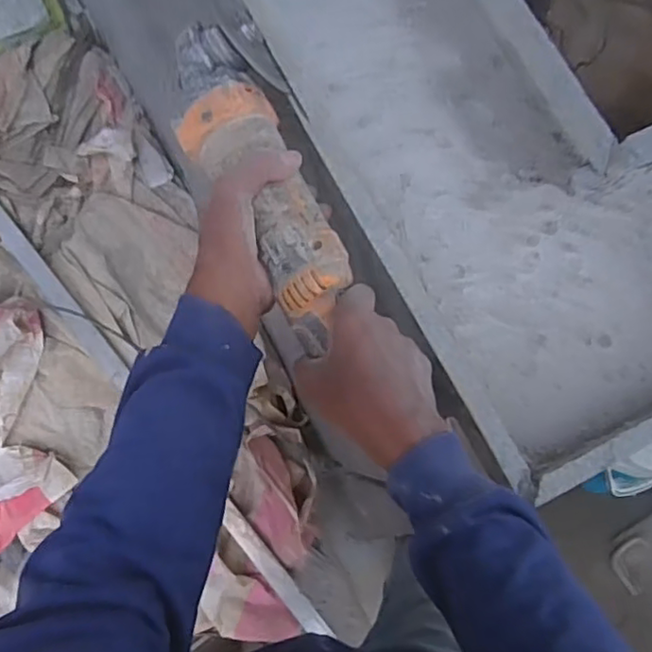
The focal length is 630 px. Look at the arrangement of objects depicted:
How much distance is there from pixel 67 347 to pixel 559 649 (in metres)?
1.10

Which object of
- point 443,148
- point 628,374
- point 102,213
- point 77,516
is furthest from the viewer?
point 102,213

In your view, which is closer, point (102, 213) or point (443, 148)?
point (443, 148)

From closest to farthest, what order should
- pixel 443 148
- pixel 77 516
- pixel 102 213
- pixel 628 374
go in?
1. pixel 77 516
2. pixel 628 374
3. pixel 443 148
4. pixel 102 213

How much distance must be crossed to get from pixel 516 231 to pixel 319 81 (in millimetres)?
211

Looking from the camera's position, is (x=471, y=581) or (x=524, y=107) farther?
(x=524, y=107)

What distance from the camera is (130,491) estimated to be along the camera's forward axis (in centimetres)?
36.5

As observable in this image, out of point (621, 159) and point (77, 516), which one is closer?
point (77, 516)

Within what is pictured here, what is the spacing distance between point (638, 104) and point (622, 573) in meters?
1.05

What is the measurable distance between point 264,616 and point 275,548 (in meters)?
0.12

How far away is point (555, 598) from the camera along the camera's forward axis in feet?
1.12

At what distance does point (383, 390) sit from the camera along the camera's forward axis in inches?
15.83

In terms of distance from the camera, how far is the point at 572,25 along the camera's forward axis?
582 mm

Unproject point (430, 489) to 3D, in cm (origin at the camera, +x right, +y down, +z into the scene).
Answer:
(6.5, 10.4, 37.9)

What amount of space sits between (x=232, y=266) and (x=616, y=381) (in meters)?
0.32

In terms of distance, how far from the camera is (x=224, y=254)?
45.6 centimetres

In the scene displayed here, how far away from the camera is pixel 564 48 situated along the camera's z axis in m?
0.58

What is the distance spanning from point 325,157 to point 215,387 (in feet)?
0.69

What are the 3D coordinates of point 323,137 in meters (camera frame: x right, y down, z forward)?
(-0.002, -0.143, 0.521)

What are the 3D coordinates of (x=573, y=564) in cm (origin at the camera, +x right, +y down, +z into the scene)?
(53.3, 52.0, 128.7)

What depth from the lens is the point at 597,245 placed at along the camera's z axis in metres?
0.54

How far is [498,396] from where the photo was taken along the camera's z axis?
0.49 m

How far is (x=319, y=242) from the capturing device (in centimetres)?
47.8
